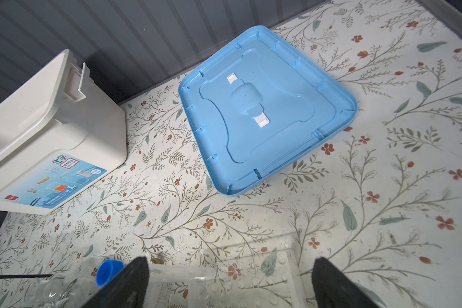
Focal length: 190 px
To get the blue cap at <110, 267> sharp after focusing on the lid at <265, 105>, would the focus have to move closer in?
yes
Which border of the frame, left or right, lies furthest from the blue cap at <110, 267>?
right
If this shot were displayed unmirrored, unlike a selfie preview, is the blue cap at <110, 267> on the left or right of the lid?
left
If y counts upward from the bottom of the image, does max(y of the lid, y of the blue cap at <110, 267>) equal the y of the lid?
yes
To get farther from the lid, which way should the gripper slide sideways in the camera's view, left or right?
left
